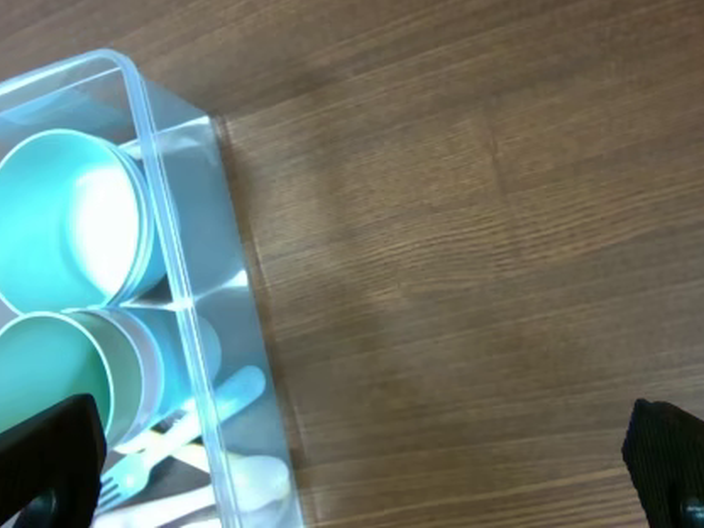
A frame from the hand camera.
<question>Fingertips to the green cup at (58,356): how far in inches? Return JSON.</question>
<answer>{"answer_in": 10.2}</answer>
